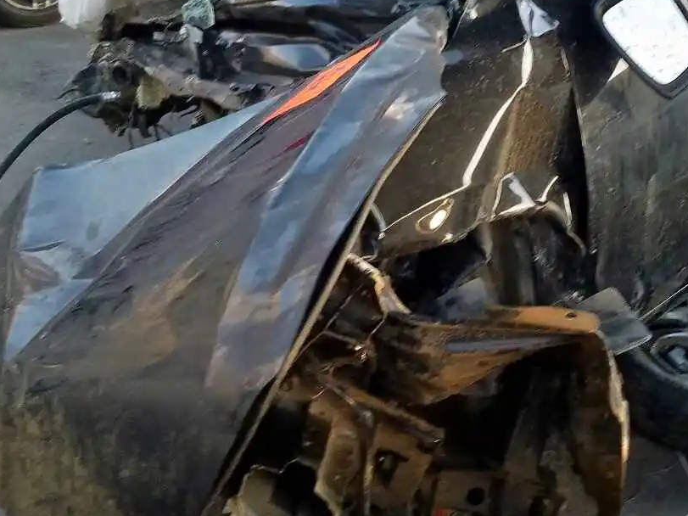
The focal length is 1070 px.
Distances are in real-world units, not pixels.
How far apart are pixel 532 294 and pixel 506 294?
0.08 m

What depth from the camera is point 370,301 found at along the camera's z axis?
1954 mm

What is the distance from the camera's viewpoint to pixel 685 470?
10.2 ft

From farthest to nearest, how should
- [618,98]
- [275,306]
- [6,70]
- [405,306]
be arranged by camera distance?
[6,70]
[618,98]
[405,306]
[275,306]

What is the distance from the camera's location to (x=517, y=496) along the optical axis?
222 cm

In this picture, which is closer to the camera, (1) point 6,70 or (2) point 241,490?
(2) point 241,490

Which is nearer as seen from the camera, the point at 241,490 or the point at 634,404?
the point at 241,490

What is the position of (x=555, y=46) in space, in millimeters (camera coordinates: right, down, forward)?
(501, -501, 2474)

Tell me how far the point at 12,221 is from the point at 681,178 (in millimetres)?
1703

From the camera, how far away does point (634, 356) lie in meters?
3.06

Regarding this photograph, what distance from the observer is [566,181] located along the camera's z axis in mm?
2489

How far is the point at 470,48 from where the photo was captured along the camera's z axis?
7.70 ft

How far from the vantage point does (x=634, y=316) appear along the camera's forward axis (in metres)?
2.25

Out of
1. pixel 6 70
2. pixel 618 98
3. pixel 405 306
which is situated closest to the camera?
pixel 405 306

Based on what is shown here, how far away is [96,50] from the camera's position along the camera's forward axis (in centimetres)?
346

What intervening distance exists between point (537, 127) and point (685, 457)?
1298 mm

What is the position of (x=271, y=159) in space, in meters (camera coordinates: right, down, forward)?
(-0.13, -0.18, 1.98)

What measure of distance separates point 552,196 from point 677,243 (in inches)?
25.4

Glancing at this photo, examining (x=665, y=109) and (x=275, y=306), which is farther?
(x=665, y=109)

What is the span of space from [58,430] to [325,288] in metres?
0.54

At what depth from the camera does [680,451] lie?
10.3ft

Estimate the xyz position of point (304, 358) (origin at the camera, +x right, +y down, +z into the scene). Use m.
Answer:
(-0.07, 0.18, 1.97)

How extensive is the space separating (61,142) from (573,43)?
3108mm
